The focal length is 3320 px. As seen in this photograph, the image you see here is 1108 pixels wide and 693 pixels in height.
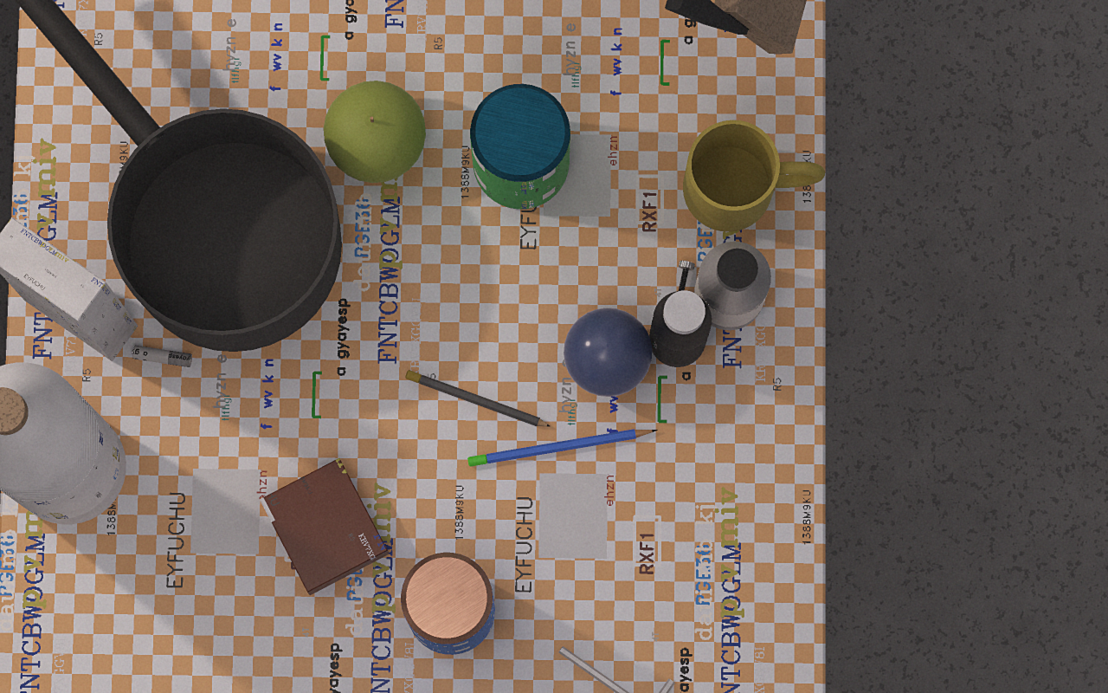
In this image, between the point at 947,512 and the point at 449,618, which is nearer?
the point at 449,618

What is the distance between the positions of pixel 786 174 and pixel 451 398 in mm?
305

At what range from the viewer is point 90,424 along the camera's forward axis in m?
2.318

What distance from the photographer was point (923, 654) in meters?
3.249

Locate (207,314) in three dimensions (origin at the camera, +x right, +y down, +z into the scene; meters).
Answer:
(-0.264, -0.025, 2.529)

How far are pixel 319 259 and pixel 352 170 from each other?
80 mm

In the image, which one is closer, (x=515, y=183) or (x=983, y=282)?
(x=515, y=183)

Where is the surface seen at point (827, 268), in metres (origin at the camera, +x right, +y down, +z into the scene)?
(0.273, -0.077, 3.309)

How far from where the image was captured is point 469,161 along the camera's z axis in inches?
100.48

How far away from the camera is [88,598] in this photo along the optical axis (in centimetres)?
249.8

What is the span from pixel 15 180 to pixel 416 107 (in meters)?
0.317

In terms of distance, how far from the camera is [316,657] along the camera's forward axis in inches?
98.11

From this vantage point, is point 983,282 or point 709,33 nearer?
point 709,33

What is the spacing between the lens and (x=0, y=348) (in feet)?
10.804

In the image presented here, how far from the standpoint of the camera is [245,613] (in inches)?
98.30

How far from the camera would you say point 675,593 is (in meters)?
2.500

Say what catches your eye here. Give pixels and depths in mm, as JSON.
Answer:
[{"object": "mug", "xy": [738, 175], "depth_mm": 2547}, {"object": "pencil", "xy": [557, 446], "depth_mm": 2511}]

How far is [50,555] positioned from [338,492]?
22.5cm
